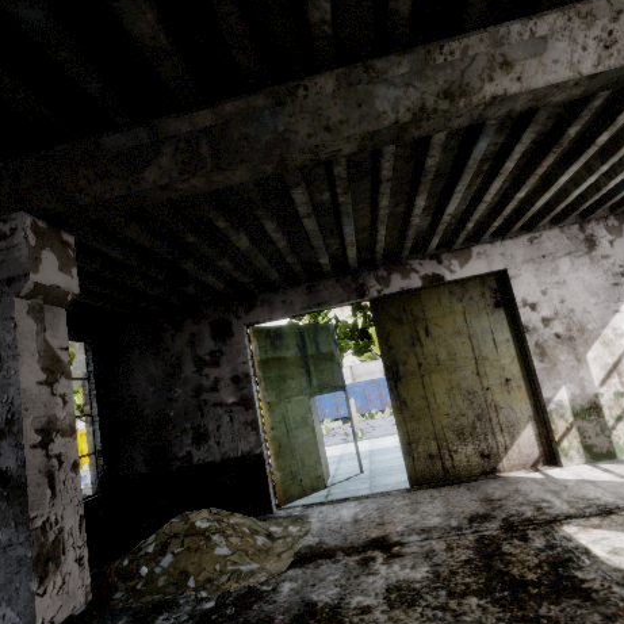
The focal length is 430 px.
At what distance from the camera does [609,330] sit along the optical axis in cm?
837

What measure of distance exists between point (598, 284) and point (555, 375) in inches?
77.7

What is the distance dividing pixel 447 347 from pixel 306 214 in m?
4.77

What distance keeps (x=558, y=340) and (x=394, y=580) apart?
5.77m

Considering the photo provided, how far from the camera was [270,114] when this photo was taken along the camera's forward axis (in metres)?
3.08

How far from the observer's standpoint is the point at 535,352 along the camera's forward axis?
8.48 meters

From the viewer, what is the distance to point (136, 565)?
6225mm

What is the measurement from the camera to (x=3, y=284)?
10.2 ft

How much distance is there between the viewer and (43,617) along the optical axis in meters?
2.77

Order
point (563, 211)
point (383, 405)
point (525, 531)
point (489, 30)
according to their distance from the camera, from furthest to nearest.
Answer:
1. point (383, 405)
2. point (563, 211)
3. point (525, 531)
4. point (489, 30)

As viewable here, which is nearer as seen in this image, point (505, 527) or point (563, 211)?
point (505, 527)

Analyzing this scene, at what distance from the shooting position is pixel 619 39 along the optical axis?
114 inches

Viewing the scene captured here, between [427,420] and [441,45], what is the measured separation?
727cm

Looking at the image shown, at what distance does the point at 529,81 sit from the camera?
2963 mm

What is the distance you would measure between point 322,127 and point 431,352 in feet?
22.1

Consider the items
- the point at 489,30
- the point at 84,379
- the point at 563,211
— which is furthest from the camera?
the point at 84,379

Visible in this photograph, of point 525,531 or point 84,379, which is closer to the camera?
point 525,531

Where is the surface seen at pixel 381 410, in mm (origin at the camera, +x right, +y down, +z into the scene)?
(4486, 6430, 28275)

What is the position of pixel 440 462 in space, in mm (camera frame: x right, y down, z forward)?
(2554, 2986, 8659)

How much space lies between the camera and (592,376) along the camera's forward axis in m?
8.28

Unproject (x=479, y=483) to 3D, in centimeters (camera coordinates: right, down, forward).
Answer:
(310, 318, 807)

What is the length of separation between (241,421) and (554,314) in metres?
6.59

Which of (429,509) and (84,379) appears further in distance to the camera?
(84,379)
